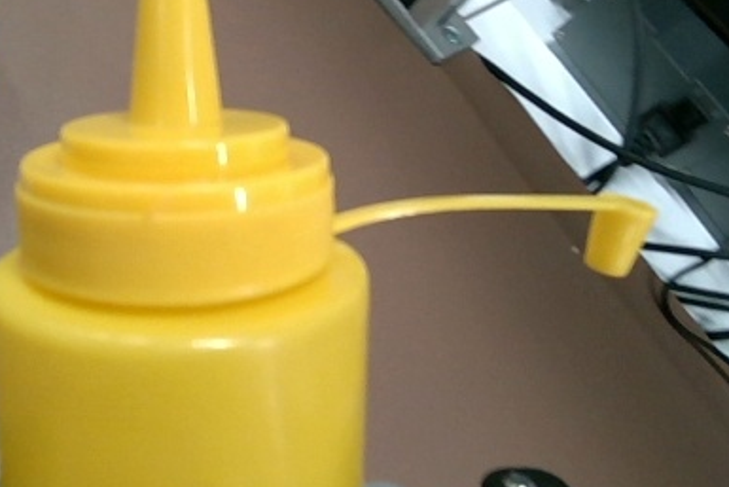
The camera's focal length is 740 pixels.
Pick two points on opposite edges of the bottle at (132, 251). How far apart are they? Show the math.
Real span ≈ 4.4 cm
Endpoints: (14, 251), (353, 251)
Span in pixels = 353 − 14 = 339 px
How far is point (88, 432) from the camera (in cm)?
8.1
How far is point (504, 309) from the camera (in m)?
0.365
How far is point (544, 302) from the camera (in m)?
0.378
